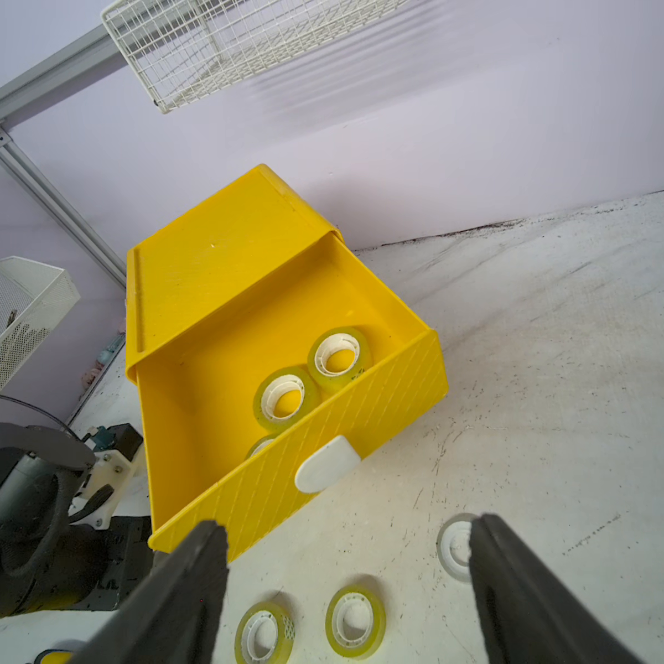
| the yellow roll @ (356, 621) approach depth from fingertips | 11 cm |
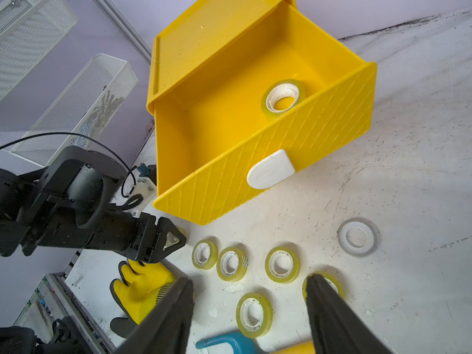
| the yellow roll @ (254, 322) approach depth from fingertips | 10 cm |
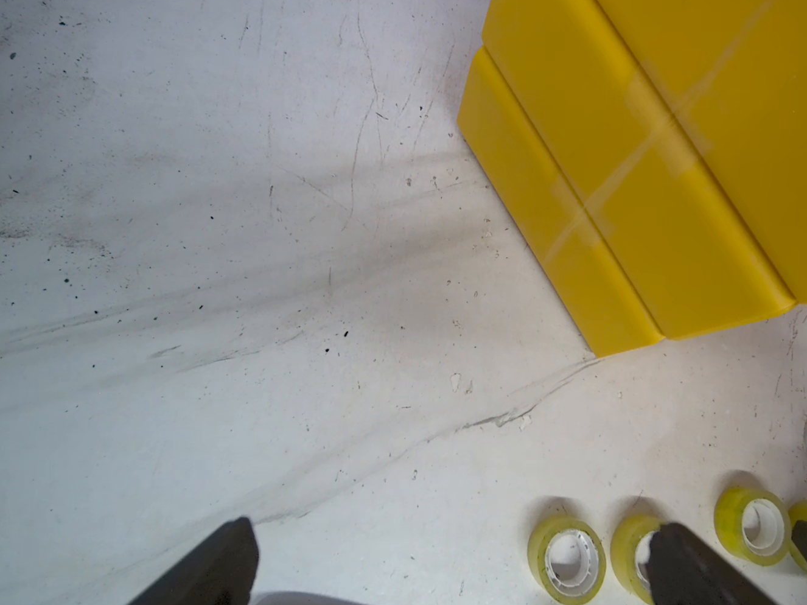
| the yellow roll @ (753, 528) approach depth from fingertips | 14 cm |
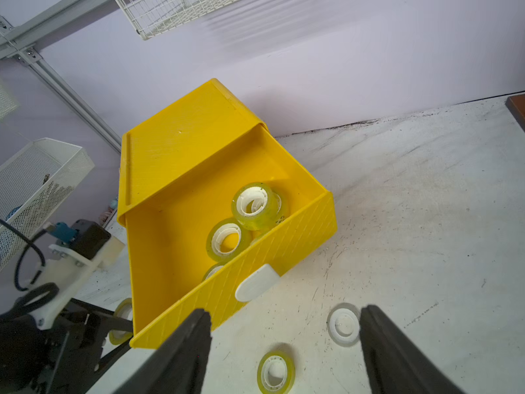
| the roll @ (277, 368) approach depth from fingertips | 11 cm |
